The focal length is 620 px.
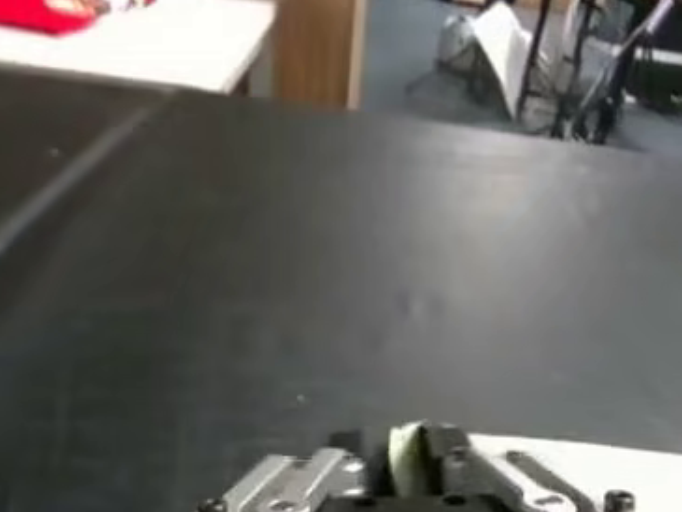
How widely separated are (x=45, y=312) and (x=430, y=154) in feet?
1.012

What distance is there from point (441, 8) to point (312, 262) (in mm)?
5535

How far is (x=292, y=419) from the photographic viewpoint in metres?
0.245

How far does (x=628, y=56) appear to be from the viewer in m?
2.016

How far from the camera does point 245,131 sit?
48.9 cm

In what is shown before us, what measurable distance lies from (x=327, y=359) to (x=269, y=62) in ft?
3.070

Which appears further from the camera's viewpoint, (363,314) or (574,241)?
(574,241)

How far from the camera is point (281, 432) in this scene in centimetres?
23.9

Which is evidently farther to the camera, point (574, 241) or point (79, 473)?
point (574, 241)

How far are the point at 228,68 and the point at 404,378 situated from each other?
49.0 centimetres

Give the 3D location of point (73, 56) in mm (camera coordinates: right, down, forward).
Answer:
(-256, -190, 612)

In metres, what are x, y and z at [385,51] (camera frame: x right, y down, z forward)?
(0.292, -1.303, 4.004)

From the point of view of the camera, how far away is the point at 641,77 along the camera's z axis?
369.7 cm

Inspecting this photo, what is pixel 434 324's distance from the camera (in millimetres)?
307

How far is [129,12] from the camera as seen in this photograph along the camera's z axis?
2.502 feet

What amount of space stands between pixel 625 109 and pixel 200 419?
3.752 m

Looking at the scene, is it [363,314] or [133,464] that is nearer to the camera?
[133,464]

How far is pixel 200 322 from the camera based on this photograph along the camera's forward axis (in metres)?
0.291

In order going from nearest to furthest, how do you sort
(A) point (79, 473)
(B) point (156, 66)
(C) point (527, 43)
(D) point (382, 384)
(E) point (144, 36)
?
(A) point (79, 473), (D) point (382, 384), (B) point (156, 66), (E) point (144, 36), (C) point (527, 43)

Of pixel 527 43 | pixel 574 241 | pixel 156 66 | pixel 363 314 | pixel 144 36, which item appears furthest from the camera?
pixel 527 43

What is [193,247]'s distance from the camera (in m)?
0.345

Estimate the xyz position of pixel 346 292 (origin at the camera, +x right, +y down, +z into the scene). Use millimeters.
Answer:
(3, 19, 322)

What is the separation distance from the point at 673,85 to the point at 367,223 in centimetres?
391.6
